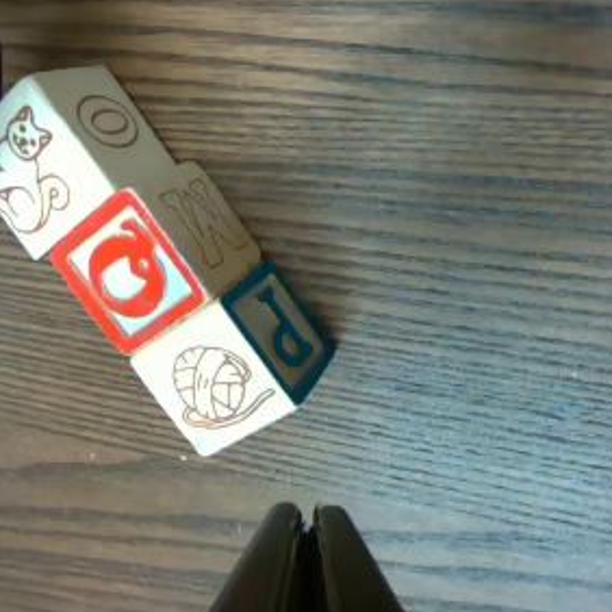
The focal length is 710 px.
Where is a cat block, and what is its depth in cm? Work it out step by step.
Pixel: (61, 146)
Endpoints: (13, 88), (98, 203)
Size in the image = √((98 - 13)² + (203 - 88)²) = 143 px
Real size ≈ 2.9 cm
Distance = focal length · real size / size in the image = 710 · 2.9 / 143 = 14.4 cm
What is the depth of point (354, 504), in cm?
19.3
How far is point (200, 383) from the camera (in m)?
0.156
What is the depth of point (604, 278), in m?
0.150
